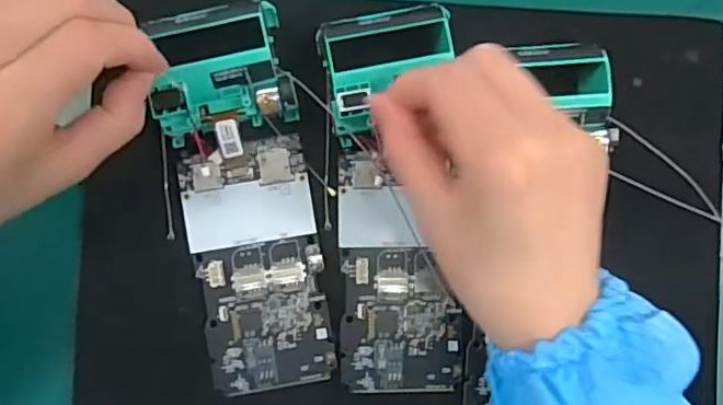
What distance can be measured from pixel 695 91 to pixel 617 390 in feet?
0.68

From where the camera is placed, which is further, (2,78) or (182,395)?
(182,395)

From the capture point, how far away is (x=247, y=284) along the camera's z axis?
327 millimetres

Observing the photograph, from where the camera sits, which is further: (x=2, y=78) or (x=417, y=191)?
(x=417, y=191)

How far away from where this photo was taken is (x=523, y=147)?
211 millimetres

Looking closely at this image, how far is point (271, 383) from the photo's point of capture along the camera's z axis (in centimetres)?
32.8

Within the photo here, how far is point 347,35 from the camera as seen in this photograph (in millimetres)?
302

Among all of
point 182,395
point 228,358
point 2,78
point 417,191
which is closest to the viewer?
point 2,78

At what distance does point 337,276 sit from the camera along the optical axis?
0.33m

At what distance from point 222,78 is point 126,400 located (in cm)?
19.5

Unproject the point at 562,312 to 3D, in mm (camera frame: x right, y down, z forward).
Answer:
(76, 42, 233)

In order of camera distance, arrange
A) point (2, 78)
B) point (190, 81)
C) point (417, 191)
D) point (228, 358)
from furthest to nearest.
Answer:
point (228, 358) > point (190, 81) > point (417, 191) > point (2, 78)

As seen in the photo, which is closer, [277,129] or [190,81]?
[190,81]

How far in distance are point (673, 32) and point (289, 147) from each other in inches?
8.86

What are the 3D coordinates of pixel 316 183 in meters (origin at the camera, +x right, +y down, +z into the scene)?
(-0.025, -0.010, 0.332)

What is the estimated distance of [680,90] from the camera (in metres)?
0.35

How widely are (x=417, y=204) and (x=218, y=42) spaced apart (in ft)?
0.42

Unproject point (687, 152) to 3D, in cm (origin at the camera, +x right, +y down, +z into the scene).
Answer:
(18.2, -2.8, 34.4)

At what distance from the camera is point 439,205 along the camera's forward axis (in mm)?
245

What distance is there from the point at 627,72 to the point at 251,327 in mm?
251

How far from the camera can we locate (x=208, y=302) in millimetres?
326

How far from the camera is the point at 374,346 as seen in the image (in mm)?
332

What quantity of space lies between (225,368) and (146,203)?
0.11 m
